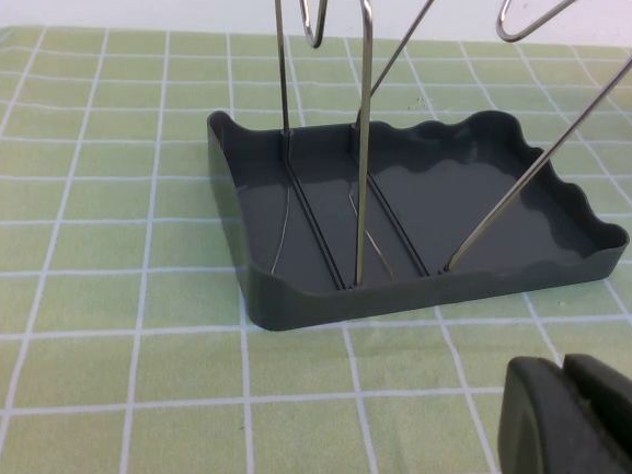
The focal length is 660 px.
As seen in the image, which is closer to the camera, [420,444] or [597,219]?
[420,444]

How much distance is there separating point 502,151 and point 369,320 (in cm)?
20.2

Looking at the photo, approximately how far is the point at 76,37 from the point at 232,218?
30.1cm

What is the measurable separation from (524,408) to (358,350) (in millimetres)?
225

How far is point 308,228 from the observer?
0.396 m

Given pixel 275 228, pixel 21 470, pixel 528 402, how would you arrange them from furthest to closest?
pixel 275 228
pixel 21 470
pixel 528 402

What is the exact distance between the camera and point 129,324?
12.71 inches

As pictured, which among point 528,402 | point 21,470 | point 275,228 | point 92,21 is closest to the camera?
point 528,402

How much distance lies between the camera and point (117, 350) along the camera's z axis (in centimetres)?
31.0

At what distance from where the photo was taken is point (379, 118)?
19.84 inches

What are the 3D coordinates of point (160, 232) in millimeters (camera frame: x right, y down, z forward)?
(-89, -3, 378)

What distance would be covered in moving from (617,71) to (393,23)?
203mm

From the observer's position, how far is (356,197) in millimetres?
425

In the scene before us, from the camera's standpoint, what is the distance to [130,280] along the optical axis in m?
0.346

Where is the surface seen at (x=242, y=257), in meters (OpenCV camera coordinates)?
(-0.037, 0.011, 0.336)

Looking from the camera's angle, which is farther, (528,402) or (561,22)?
(561,22)

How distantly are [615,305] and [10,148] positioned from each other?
0.378m

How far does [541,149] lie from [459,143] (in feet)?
0.187

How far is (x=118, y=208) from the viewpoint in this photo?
393 millimetres

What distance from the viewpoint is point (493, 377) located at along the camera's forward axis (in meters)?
0.319

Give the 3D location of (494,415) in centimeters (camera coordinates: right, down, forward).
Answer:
(8.0, 8.0, 30.2)

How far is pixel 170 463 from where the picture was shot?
0.268 m

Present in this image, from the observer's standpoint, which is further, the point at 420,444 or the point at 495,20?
the point at 495,20
